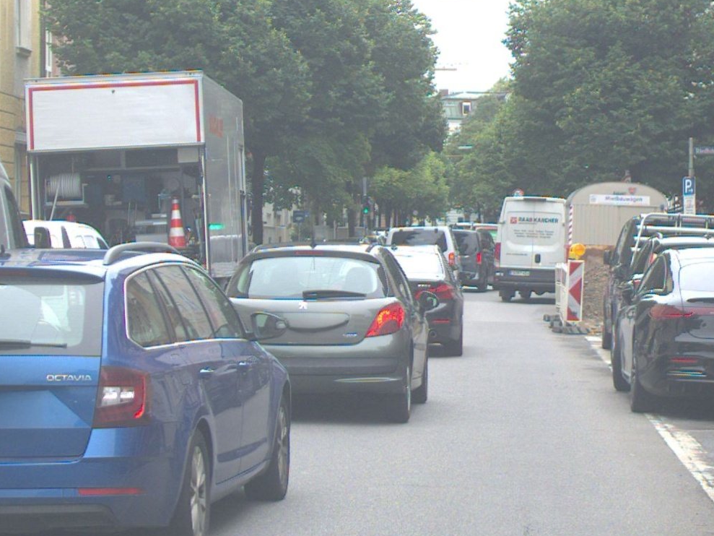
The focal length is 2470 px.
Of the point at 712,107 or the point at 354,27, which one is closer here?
the point at 354,27

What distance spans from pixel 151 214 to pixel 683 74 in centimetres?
3188

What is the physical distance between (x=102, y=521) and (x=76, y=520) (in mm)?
106

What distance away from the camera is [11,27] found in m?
53.7

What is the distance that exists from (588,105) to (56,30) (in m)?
15.9

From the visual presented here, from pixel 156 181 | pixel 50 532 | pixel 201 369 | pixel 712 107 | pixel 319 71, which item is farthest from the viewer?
pixel 712 107

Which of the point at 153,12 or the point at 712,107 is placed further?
the point at 712,107

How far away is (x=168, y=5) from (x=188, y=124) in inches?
702

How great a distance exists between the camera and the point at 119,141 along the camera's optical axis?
1373 inches

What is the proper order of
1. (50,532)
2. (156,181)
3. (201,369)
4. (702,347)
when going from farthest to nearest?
(156,181) > (702,347) > (201,369) > (50,532)

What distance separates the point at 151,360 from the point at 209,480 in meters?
0.78

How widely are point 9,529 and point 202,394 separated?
103 centimetres

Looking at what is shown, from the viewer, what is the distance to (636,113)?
220 feet

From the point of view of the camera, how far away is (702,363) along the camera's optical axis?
21364 mm

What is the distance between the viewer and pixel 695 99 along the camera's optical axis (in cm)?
6733

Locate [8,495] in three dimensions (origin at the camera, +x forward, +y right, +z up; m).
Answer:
(10.21, -1.44, -0.94)

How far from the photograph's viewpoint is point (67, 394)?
10278mm

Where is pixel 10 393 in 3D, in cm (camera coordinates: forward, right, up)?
(1025, -144, -52)

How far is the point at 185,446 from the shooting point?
10564 mm

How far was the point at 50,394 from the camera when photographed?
10.3m

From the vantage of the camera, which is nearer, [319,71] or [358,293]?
[358,293]

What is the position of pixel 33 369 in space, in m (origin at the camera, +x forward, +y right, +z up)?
(10.29, -1.35, -0.42)

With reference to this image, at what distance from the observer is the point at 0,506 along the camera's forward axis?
10179 mm
